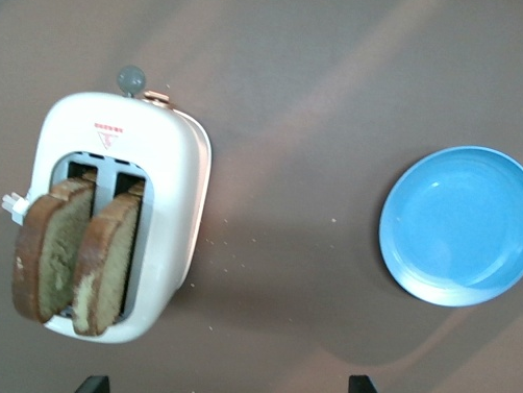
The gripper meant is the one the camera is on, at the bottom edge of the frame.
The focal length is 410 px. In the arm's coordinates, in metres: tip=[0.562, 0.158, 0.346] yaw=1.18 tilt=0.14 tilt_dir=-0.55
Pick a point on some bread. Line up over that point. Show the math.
Bread: at (50, 234)
Going straight down, the gripper lands at: (254, 216)
Error right in the image ≈ -0.139 m
Error up in the image ≈ 0.033 m, ignoring height (the point only appears below the landing spot because of the viewpoint)
Image right, in the arm's axes = (cos(yaw), sin(yaw)) = (cos(1.18), sin(1.18)) = (0.381, 0.925)
Image up, in the arm's axes = (-sin(yaw), cos(yaw)) = (-0.925, 0.381)
Move = error right · image right + error up · image up = -0.139 · (0.381, 0.925) + 0.033 · (-0.925, 0.381) = (-0.083, -0.116) m
Target = tip + move = (0.562, 0.158) + (-0.083, -0.116) = (0.479, 0.042) m
Length of the move = √((-0.083)² + (-0.116)²) = 0.143 m
Lined up to begin with (within 0.02 m)? 0.143 ≥ 0.02, so no
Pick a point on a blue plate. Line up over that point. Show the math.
Blue plate: at (463, 220)
Going straight down, the gripper lands at: (254, 216)
Error right in the image ≈ 0.264 m
Error up in the image ≈ -0.010 m
Image right, in the arm's axes = (cos(yaw), sin(yaw)) = (cos(1.18), sin(1.18)) = (0.381, 0.925)
Image up, in the arm's axes = (-sin(yaw), cos(yaw)) = (-0.925, 0.381)
Move = error right · image right + error up · image up = 0.264 · (0.381, 0.925) + (-0.010) · (-0.925, 0.381) = (0.110, 0.240) m
Target = tip + move = (0.562, 0.158) + (0.110, 0.240) = (0.672, 0.398) m
Length of the move = √(0.110² + 0.240²) = 0.264 m
Lined up to begin with (within 0.02 m)? 0.264 ≥ 0.02, so no
